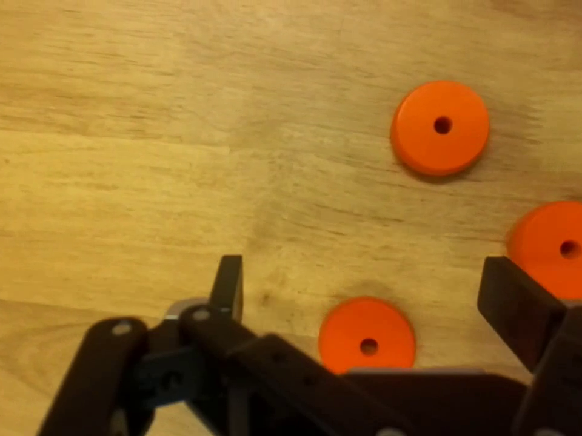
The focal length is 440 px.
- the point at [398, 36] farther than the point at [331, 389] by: 4.1 inches
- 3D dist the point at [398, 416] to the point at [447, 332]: 4.5 inches
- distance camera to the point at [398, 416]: 2.9 inches
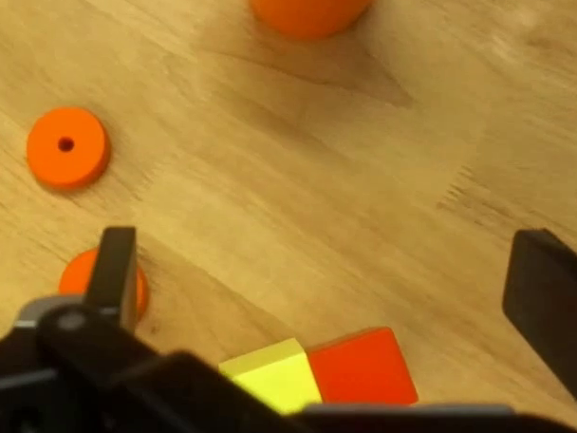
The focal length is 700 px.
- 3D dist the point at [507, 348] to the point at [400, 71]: 4.9 inches
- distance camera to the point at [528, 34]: 12.9 inches
